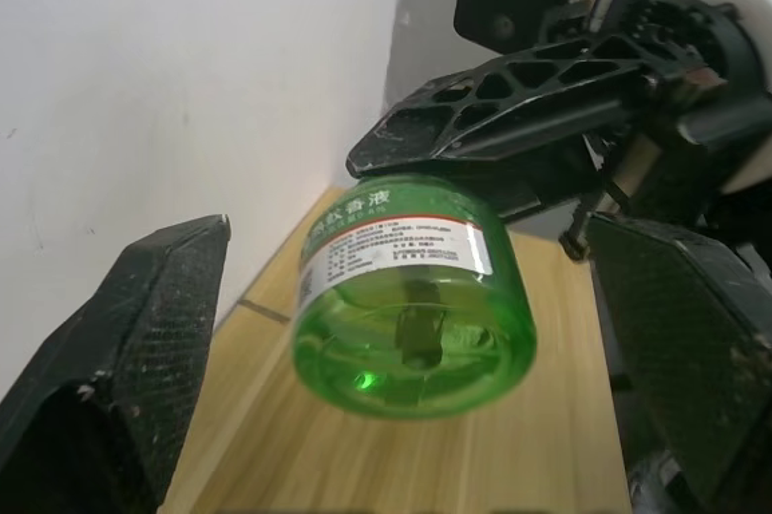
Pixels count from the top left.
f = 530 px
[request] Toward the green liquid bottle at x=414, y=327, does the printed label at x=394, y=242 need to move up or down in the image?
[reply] Down
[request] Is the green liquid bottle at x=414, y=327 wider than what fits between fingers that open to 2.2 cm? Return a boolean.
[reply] True
